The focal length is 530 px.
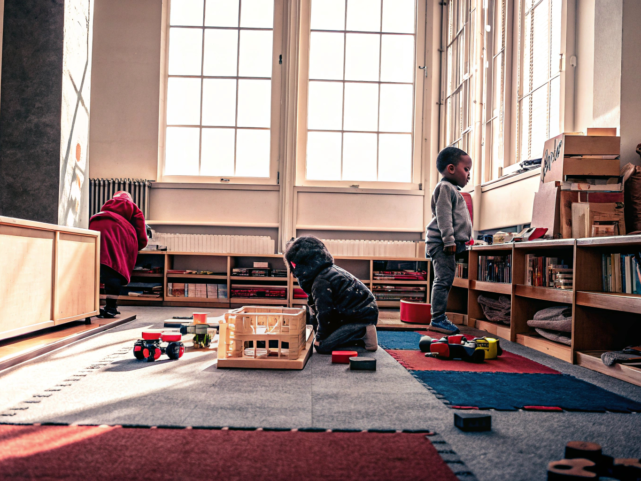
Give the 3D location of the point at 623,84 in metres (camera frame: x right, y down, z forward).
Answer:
(1.88, -0.97, 3.24)

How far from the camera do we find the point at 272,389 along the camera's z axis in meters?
2.02

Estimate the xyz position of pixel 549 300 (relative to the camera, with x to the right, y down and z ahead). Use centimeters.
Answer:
(133, 35, 303)

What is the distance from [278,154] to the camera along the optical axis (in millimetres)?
6309

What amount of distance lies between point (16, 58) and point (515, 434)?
13.2ft

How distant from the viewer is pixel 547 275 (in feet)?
10.3

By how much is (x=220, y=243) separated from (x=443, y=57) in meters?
3.49

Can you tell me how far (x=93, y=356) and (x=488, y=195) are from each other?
381 cm

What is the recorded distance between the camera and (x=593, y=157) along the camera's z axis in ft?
10.1

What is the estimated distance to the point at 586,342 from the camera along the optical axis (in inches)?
106

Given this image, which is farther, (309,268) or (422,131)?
(422,131)

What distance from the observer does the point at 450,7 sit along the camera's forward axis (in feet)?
20.4

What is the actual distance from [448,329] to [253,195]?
3.33 m

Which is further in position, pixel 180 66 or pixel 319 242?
pixel 180 66

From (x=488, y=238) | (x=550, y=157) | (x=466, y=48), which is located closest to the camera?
(x=550, y=157)

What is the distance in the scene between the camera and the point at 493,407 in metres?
1.80

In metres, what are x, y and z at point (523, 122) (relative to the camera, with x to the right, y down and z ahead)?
(1.72, -1.00, 4.42)

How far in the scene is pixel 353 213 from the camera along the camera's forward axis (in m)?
6.24

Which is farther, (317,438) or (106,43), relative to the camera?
(106,43)

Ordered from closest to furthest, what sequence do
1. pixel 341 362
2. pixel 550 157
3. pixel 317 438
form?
pixel 317 438 < pixel 341 362 < pixel 550 157

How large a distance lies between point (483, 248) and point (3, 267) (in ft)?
10.2

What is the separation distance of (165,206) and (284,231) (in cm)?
145

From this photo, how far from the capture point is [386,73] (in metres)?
6.45
